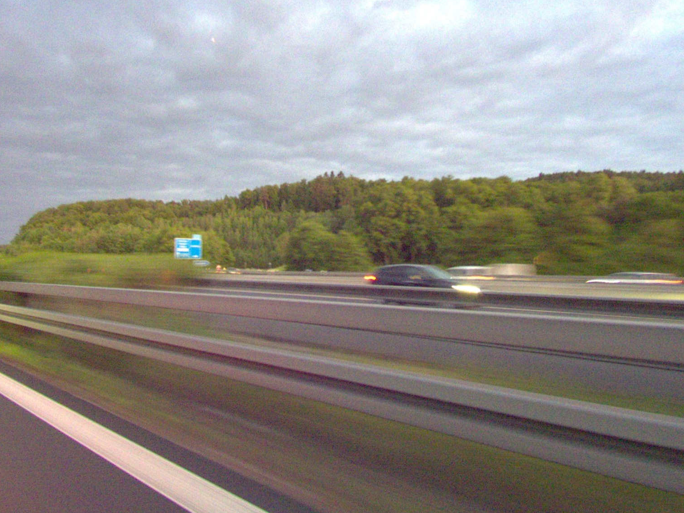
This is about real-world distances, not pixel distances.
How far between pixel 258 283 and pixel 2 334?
6.18 metres

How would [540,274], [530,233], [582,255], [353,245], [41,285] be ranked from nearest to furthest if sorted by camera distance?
[41,285], [540,274], [582,255], [530,233], [353,245]

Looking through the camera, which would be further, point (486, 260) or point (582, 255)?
point (486, 260)

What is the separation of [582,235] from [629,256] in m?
4.68

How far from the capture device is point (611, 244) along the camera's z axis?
5053cm

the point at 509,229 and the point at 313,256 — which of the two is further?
the point at 313,256

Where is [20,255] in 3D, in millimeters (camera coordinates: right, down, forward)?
(-8062, -27, 10666)

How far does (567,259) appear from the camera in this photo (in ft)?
165

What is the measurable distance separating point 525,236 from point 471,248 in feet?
22.3

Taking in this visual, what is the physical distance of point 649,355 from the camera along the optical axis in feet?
7.92

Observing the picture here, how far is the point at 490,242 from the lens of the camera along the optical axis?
56086mm

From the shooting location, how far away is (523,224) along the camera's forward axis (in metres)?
55.3

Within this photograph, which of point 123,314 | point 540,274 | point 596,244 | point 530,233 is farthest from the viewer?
point 530,233

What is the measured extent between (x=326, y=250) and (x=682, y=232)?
4435cm

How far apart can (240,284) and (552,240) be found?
53876 millimetres

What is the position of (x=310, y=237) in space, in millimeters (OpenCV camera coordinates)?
(-5431, -3176, 75486)

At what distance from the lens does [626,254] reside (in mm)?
46571

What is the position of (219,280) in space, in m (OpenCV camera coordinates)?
(-2.40, 0.45, 8.56)

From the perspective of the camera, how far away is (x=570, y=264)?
1941 inches

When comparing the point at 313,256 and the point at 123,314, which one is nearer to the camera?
the point at 123,314

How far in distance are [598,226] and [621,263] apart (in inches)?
169

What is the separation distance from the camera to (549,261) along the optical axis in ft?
167

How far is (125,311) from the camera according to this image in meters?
8.27
